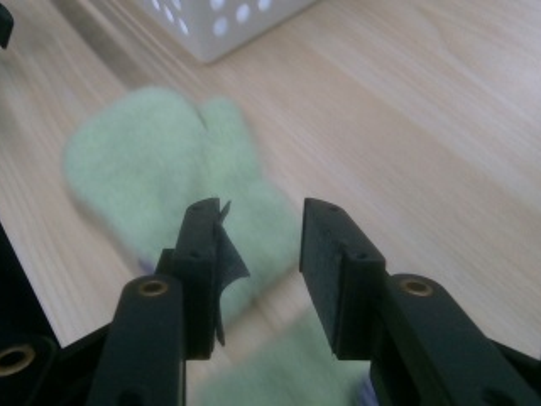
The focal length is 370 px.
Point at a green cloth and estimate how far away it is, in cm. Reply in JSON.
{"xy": [159, 156], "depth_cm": 15.5}
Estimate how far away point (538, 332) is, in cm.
13.4
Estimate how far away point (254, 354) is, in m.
0.140
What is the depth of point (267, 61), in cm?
21.1
